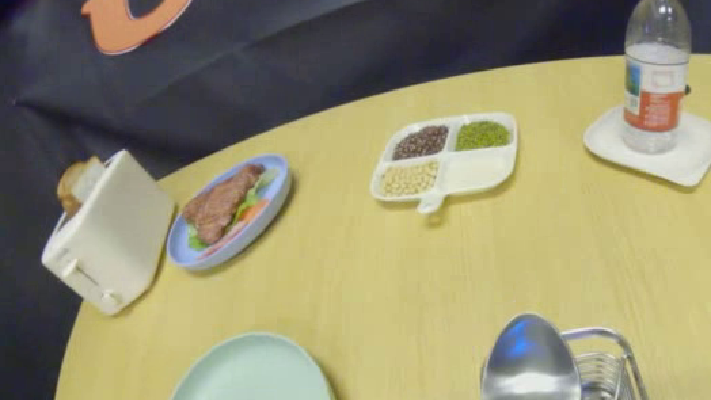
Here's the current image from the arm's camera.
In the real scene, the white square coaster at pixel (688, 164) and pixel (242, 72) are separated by 0.806 meters, point to point.
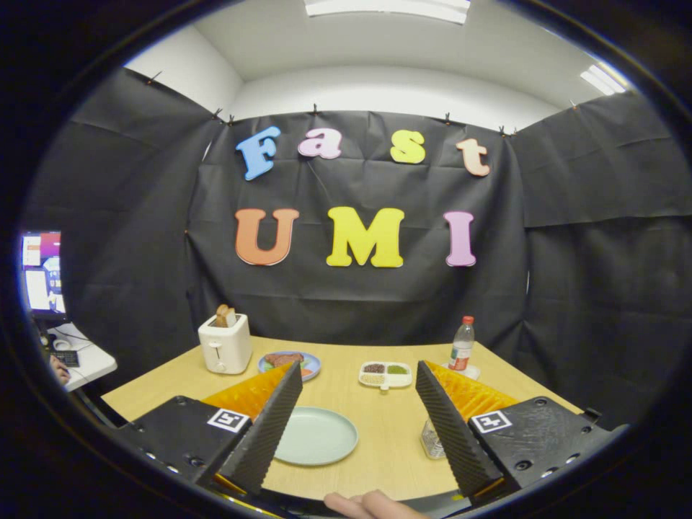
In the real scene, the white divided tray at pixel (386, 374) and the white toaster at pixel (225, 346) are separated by 0.473 meters, point to point.
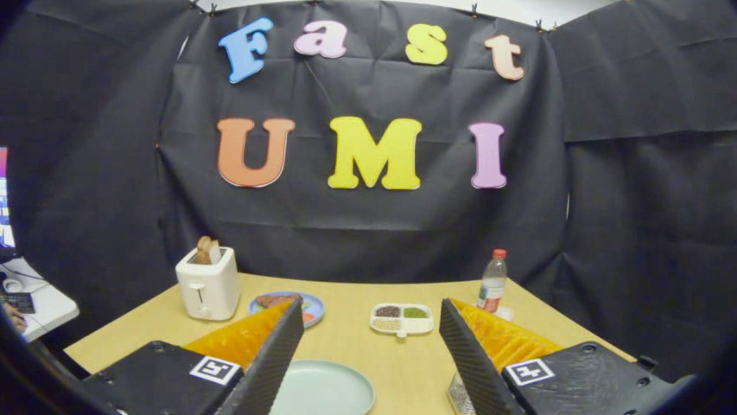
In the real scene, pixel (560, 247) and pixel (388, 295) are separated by 0.782 meters, point to point.
